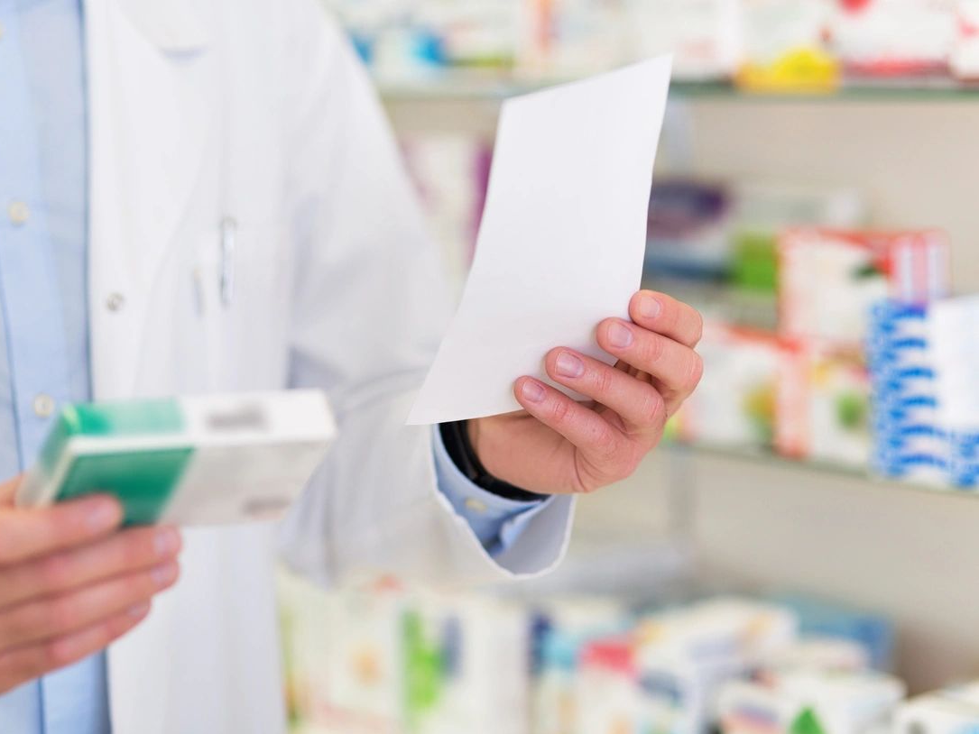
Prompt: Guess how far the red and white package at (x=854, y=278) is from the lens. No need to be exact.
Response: Approximately 129 cm

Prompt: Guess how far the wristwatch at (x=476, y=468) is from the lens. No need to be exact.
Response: Approximately 110 cm

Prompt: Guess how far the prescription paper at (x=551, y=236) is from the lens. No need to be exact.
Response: Approximately 94 cm

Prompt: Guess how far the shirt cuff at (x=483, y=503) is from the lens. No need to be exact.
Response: Approximately 111 cm

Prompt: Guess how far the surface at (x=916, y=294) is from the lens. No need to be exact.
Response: Approximately 127 cm

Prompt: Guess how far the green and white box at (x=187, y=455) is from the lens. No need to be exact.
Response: Approximately 79 cm

